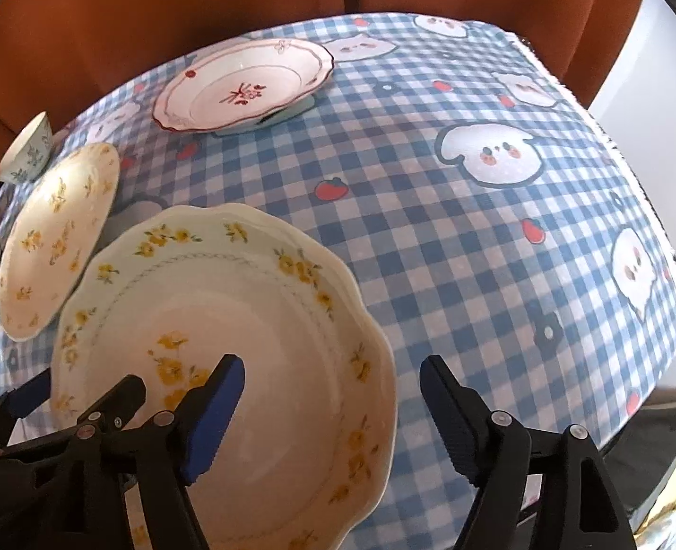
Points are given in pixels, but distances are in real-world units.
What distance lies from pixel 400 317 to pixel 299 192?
0.106 metres

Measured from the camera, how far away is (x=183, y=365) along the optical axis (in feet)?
0.472

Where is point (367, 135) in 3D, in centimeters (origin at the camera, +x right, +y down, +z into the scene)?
(2.4, -11.2, 21.3)

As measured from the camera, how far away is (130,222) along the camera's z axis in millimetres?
189

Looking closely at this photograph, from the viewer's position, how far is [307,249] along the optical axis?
0.138 m

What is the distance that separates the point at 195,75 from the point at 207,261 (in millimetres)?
234

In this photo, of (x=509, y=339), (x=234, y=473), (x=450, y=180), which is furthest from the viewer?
(x=450, y=180)

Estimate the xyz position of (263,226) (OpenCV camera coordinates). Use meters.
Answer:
(-0.038, -0.025, 0.144)

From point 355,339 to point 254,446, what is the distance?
0.080 metres

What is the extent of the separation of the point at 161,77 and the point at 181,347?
386 millimetres

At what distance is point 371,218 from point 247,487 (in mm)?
176

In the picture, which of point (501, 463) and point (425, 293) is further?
point (425, 293)

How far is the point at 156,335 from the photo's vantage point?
14.9cm

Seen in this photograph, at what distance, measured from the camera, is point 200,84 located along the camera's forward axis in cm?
23.6

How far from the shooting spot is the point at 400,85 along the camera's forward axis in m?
0.244

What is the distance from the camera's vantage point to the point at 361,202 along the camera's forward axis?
0.618ft

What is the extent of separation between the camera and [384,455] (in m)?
0.102

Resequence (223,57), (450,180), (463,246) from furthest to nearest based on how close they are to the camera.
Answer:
(223,57), (450,180), (463,246)

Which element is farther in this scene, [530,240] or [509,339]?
[530,240]

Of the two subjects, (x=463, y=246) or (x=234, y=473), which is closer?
(x=234, y=473)

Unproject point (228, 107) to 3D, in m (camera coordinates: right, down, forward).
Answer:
(-0.101, -0.158, 0.227)

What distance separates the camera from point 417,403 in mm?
143

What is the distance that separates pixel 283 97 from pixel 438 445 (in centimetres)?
29.0
